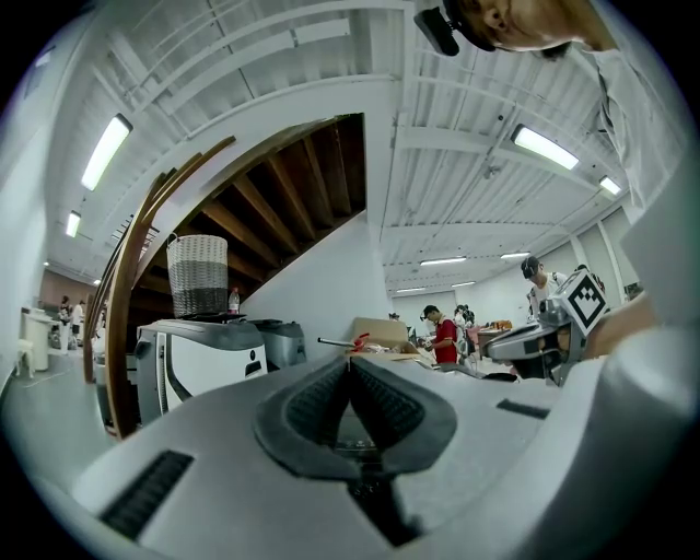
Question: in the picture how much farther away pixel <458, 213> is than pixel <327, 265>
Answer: 0.52m

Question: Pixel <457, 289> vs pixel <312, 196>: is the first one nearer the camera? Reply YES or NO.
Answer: NO

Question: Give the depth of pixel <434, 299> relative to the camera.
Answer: 5.11m

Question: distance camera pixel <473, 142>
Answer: 1.06m

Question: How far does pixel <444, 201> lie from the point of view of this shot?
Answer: 2.25m

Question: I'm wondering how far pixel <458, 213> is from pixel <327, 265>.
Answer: 2.52m

